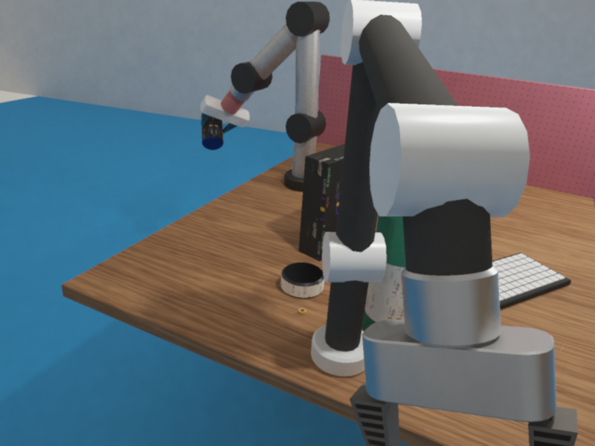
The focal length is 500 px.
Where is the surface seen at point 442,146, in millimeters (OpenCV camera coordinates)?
(86, -45, 292)

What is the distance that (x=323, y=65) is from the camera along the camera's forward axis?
5.772ft

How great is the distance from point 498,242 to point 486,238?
0.976m

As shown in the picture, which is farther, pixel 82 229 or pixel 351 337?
pixel 82 229

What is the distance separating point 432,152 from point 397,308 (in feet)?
1.815

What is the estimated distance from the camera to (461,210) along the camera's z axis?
30.4 centimetres

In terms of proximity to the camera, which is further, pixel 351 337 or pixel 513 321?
pixel 513 321

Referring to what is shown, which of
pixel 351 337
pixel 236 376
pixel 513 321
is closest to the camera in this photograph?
pixel 351 337

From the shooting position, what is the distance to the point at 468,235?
0.306 m

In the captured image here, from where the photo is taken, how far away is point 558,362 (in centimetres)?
82.9

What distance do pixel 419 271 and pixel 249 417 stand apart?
4.513 feet

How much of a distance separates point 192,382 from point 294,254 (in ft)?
2.658

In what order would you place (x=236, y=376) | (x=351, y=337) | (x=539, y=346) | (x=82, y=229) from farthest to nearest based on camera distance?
(x=82, y=229)
(x=236, y=376)
(x=351, y=337)
(x=539, y=346)

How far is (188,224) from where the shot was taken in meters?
1.200

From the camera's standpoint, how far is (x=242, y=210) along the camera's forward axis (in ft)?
4.237

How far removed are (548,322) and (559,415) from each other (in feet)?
2.248

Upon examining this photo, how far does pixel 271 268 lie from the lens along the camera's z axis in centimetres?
104.2

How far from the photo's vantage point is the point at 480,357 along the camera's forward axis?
0.308 metres

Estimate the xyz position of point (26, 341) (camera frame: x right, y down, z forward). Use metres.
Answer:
(-0.982, 0.430, 1.797)

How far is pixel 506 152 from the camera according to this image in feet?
0.970

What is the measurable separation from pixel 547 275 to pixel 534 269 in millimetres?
29

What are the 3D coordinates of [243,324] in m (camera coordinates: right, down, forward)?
(-0.094, 0.178, 0.869)

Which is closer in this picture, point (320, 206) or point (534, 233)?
point (320, 206)
